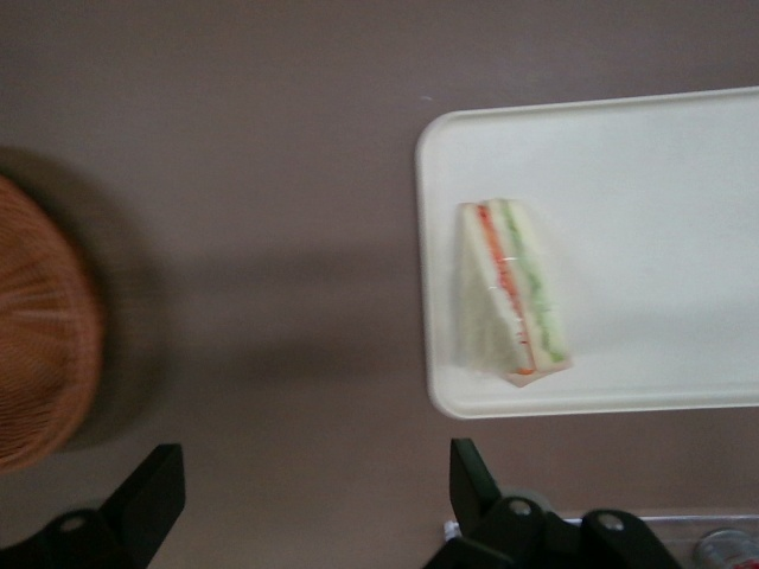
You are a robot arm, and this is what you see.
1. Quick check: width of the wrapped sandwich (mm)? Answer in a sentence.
In reality, the wrapped sandwich is 75 millimeters wide.
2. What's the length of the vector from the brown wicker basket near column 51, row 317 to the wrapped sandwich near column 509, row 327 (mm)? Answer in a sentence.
distance from the brown wicker basket near column 51, row 317 to the wrapped sandwich near column 509, row 327 is roughly 404 millimeters
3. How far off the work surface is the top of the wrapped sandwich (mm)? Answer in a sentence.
Measured up from the work surface, the highest point of the wrapped sandwich is at 24 millimeters.
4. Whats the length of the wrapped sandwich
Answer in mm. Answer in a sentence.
Tip to tip, the wrapped sandwich measures about 167 millimeters.
